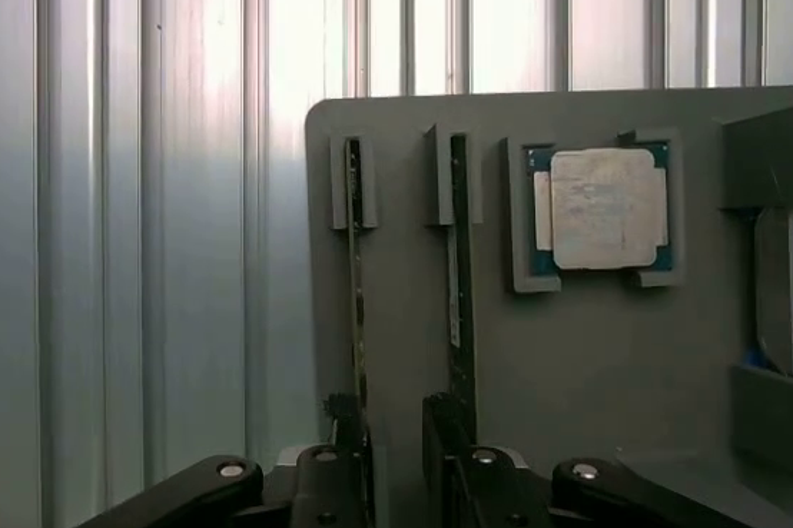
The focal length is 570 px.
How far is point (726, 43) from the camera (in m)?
0.224
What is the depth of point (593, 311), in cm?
21.5
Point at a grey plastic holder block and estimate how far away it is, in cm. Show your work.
Location: (769, 146)
Edges: (767, 114), (768, 207)
Apparent size = √((768 - 767)² + (207 - 114)²) = 93 px
Real size ≈ 3.2 cm
Depth = focal length · real size / apparent size = 570 · 3.2 / 93 = 19.6 cm
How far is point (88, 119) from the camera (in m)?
0.216
